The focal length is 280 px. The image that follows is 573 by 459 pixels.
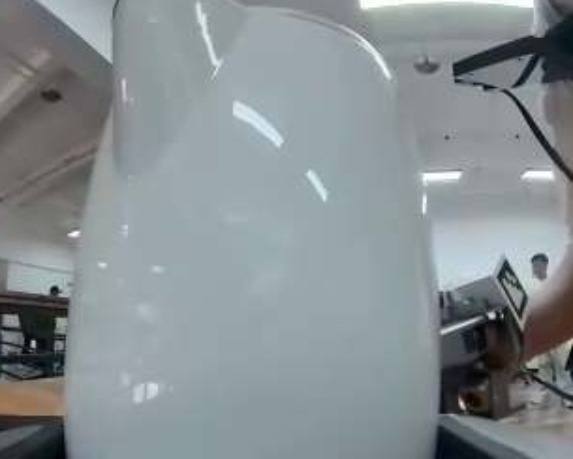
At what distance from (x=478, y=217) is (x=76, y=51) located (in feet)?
18.783

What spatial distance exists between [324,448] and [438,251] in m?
5.307

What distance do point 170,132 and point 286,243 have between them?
1.97 inches

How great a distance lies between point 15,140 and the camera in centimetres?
333.6

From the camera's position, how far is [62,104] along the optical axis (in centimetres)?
302.7

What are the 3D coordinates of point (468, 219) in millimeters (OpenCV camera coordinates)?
(3232, -286, 4760)

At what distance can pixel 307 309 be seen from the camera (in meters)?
0.066

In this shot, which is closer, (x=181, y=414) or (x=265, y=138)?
(x=181, y=414)

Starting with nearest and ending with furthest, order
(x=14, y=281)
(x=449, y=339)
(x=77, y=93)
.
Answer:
(x=449, y=339)
(x=77, y=93)
(x=14, y=281)

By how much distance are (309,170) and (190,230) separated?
0.037 meters

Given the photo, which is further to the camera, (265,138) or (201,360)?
(265,138)

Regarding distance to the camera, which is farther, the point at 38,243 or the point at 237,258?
the point at 38,243

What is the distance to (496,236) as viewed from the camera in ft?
14.931

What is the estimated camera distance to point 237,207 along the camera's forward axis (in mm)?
72

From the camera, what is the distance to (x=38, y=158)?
385.1cm

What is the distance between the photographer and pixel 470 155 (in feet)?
13.791

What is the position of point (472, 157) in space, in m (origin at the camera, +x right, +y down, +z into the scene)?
(2.936, -1.234, 4.241)

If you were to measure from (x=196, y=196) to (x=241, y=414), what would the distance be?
5.5 centimetres

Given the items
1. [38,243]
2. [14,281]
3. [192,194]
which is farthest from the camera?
[38,243]

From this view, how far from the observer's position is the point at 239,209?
0.236ft

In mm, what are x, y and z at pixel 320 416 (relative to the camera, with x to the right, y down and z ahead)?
(9, 44, 58)

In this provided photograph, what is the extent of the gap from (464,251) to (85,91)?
19.895ft

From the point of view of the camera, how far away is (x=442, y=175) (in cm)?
371.2
